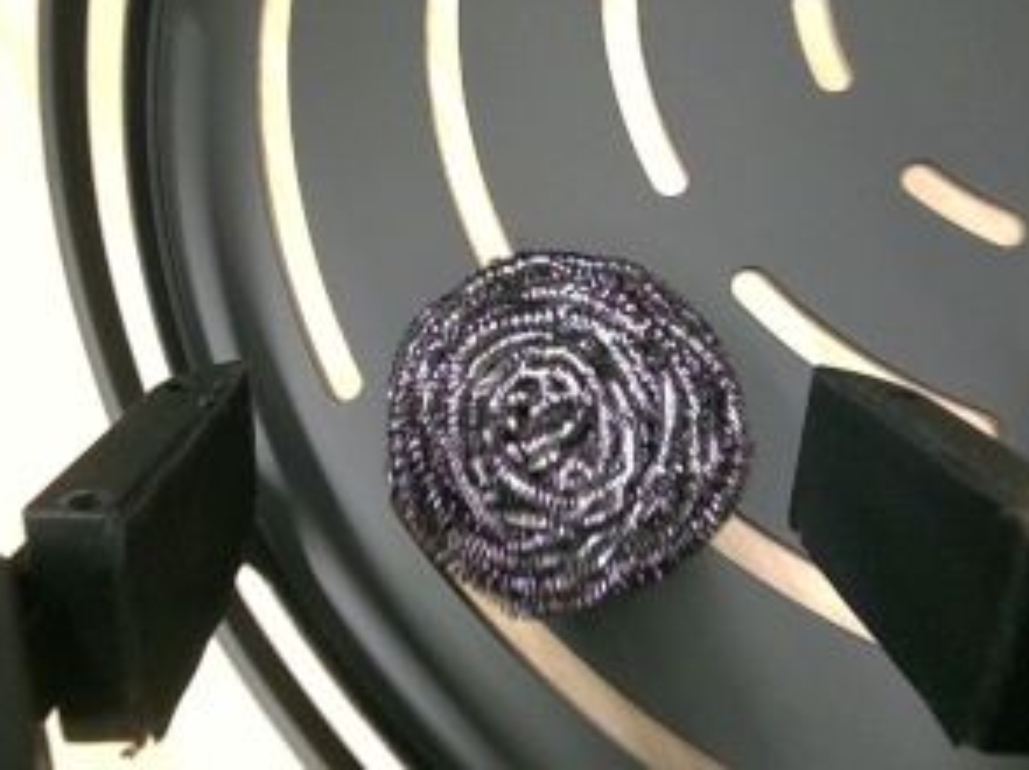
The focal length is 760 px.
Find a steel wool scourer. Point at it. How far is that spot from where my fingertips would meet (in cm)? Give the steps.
Where the fingertips would meet: pixel (509, 408), depth ≈ 11.2 cm
Steel wool scourer: pixel (565, 425), depth ≈ 11.4 cm
Forward = object depth - fingertip depth = 11.4 - 11.2 = 0.2 cm
Right of the fingertips ≈ 0.8 cm
Down from the fingertips ≈ 0.3 cm
Distance = sqrt(forward^2 + right^2 + down^2) = sqrt(0.2^2 + 0.8^2 + 0.3^2) = 0.9 cm
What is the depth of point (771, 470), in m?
0.145
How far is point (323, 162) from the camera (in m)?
0.170
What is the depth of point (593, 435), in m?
0.113
